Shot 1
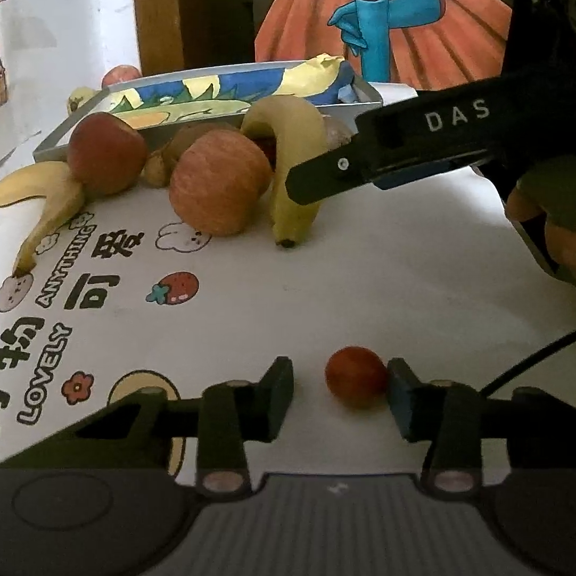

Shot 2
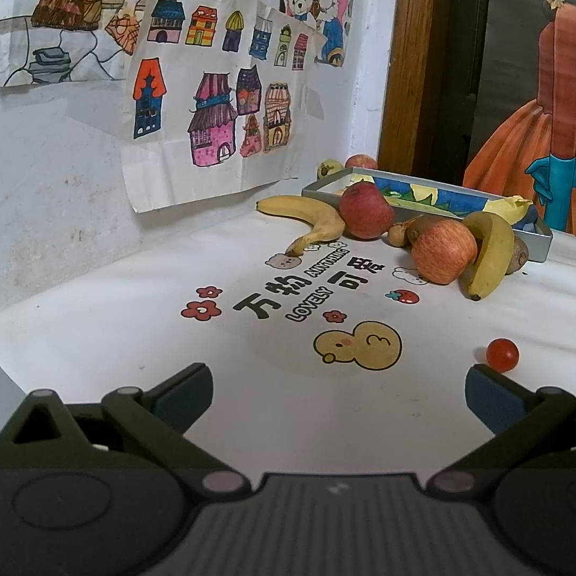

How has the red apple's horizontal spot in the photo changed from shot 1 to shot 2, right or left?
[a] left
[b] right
[b] right
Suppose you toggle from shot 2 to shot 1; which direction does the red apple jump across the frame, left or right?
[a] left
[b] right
[a] left
